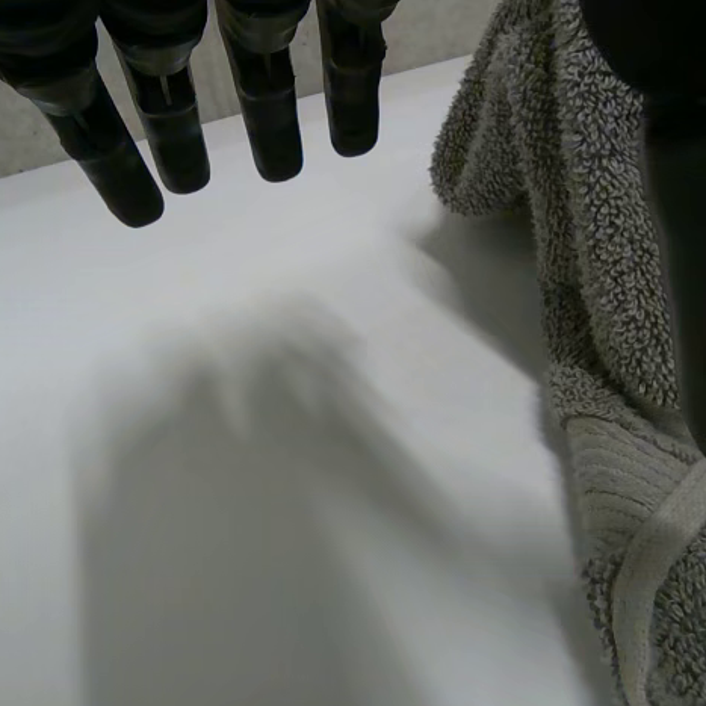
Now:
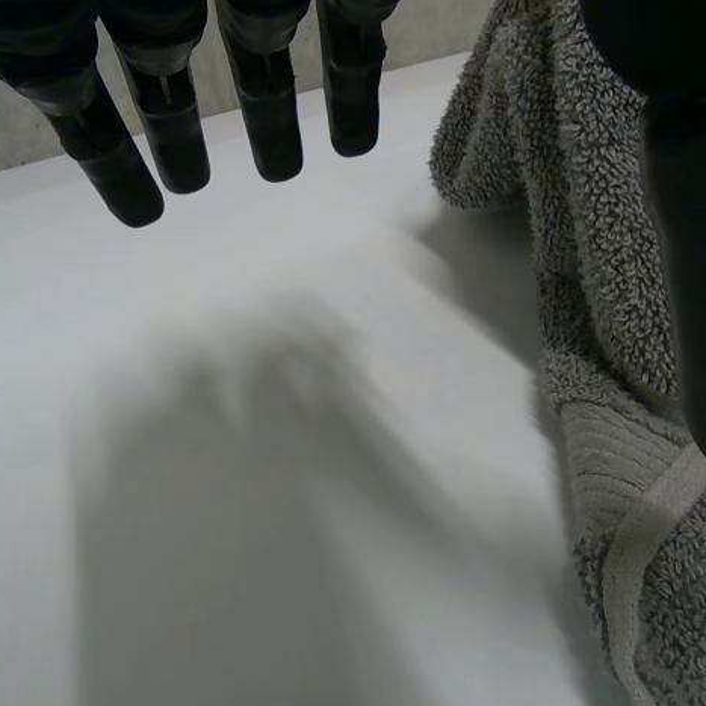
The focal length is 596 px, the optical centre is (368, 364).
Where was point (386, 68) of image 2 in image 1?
[385, 71]
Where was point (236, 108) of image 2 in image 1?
[235, 112]
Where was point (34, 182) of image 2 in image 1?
[31, 189]
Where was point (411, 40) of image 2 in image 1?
[410, 44]
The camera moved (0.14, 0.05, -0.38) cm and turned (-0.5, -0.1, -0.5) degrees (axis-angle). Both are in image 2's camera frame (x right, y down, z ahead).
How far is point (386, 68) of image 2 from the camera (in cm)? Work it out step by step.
In image 1: (385, 71)
Lens distortion: small
With the camera's turn undone = (385, 71) rotated by (0.5, 0.1, 0.5) degrees = (389, 65)
Parallax in x = 389 - 386 = 3 px, too small to triangulate
Depth by eye ≈ 74.3 cm
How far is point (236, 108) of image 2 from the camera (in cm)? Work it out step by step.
In image 1: (235, 112)
Lens distortion: small
With the camera's turn undone = (235, 112) rotated by (0.5, 0.1, 0.5) degrees = (238, 105)
Parallax in y = 105 - 108 = -3 px, too small to triangulate
Depth by eye ≈ 68.0 cm
